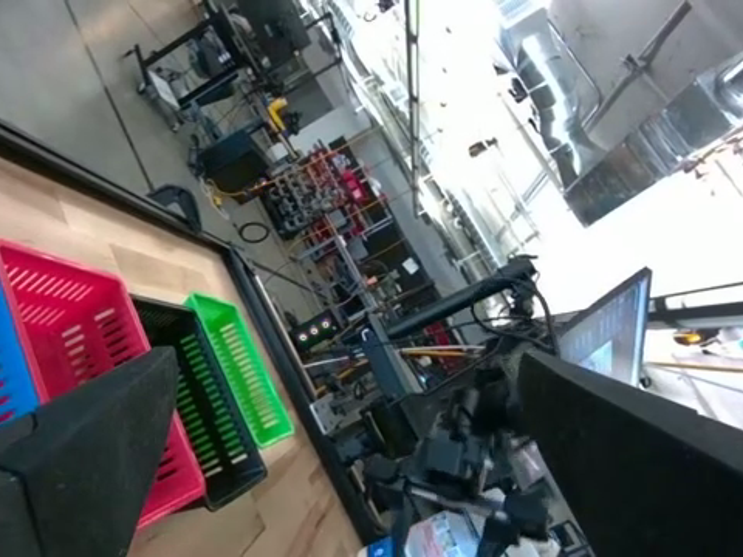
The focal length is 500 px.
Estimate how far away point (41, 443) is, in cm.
6.4
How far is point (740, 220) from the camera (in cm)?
198.6
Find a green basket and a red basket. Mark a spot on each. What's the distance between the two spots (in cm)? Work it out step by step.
Green basket: pixel (260, 404), depth: about 51.8 cm
Red basket: pixel (81, 333), depth: about 33.9 cm
Offset across the image: about 14.0 cm
Depth offset = 51.8 - 33.9 = 17.9 cm
Total distance = sqrt(offset across the image^2 + depth offset^2) = sqrt(14.0^2 + 17.9^2) = 22.7 cm
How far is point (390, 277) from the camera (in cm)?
341.7
